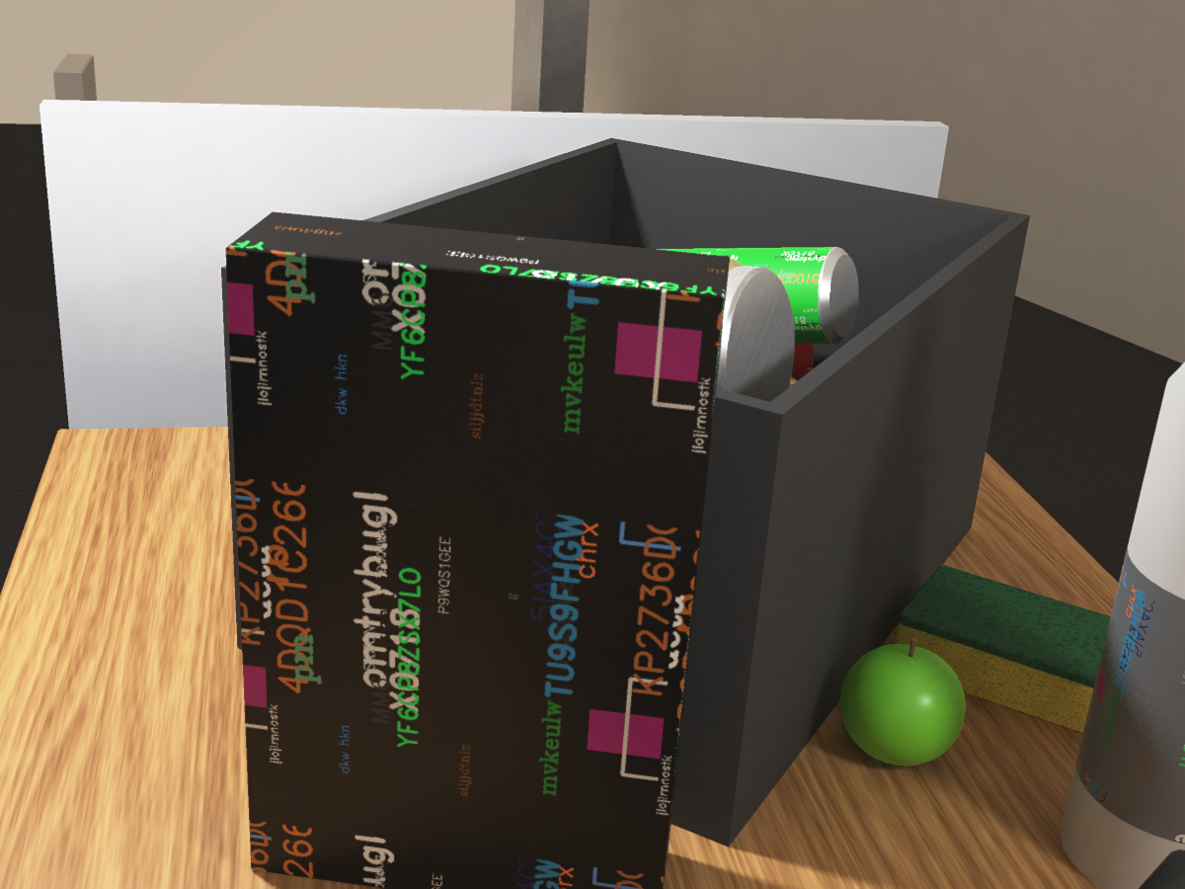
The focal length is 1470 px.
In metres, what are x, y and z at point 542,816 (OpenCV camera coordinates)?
(-0.021, 0.157, 0.619)

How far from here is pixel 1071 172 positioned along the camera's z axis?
11.783ft

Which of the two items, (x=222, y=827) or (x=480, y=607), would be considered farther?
(x=222, y=827)

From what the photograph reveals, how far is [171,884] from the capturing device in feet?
2.102

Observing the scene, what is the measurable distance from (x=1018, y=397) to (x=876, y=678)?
254.3cm

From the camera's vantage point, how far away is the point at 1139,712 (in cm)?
64.0

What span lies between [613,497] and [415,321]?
99 mm

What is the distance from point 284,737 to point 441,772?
6.8 cm

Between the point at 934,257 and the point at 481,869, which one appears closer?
the point at 481,869

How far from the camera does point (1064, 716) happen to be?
2.590 feet

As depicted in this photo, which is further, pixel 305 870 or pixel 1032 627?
pixel 1032 627

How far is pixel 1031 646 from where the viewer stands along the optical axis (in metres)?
0.800

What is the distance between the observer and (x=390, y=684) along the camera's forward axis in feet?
1.974

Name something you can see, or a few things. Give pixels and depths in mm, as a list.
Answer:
- box (466, 548): 572 mm

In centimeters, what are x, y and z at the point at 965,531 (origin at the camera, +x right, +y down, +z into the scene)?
(25.2, 5.9, 99.4)

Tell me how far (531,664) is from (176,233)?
2.185ft

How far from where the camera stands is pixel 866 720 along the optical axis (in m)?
0.731

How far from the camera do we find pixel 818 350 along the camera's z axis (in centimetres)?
101.2
